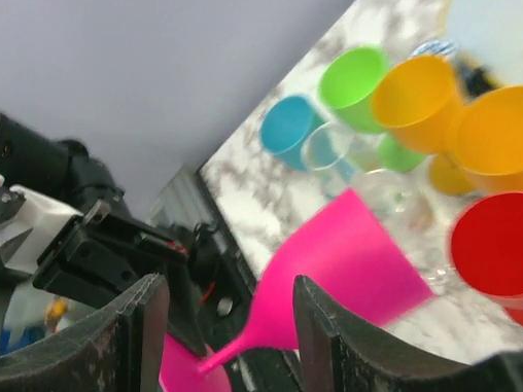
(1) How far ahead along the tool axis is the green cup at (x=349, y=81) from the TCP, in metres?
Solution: 0.388
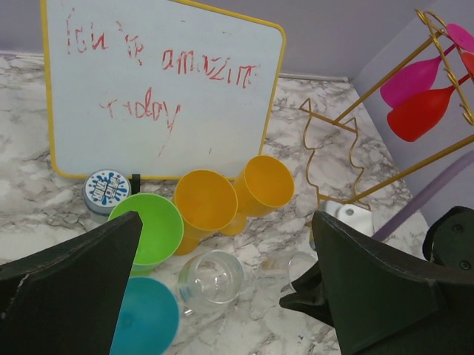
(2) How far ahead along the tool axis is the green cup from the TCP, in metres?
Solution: 0.116
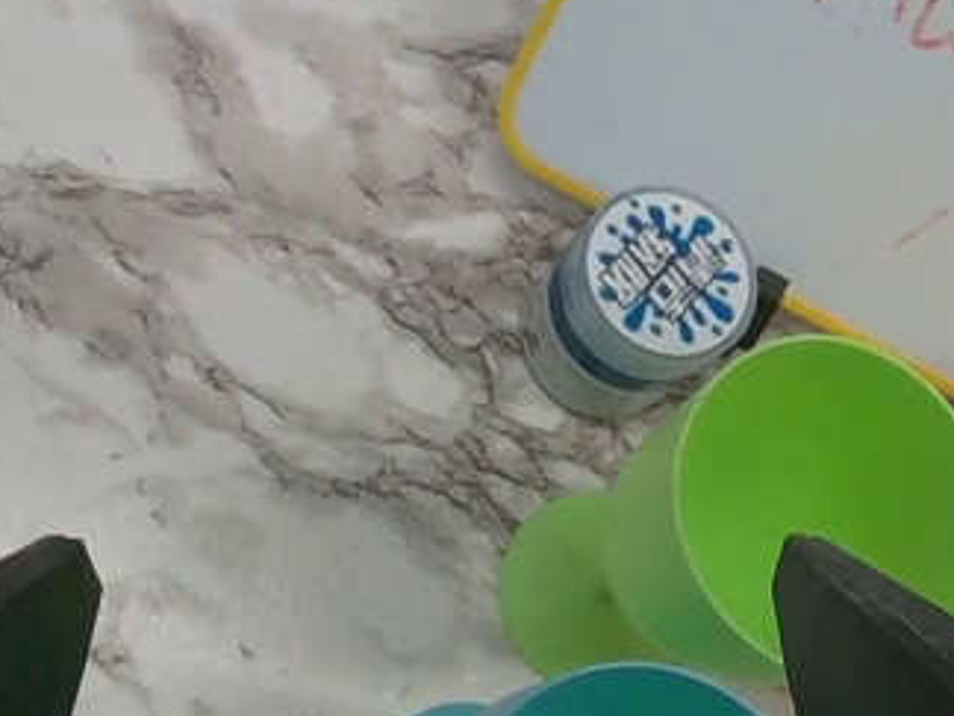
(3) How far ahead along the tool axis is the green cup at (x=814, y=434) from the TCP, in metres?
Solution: 0.118
